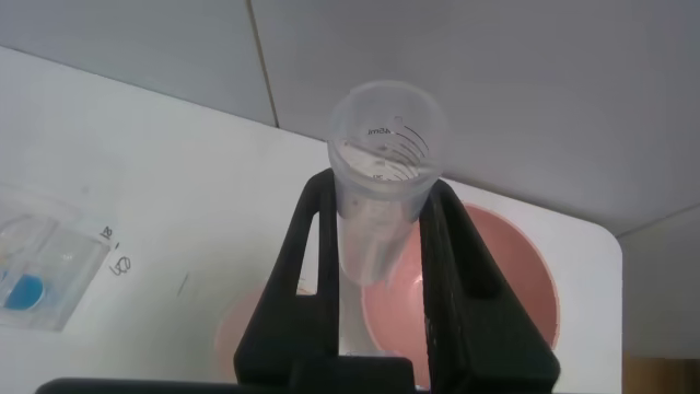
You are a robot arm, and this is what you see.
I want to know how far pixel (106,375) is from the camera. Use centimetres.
29.9 centimetres.
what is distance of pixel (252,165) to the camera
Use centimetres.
38.6 centimetres.
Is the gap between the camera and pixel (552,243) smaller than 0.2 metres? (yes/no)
No.
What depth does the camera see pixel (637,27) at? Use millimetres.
192 millimetres.
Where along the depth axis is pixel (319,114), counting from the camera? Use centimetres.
35.8 centimetres.
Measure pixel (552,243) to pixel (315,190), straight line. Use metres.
0.337 metres.
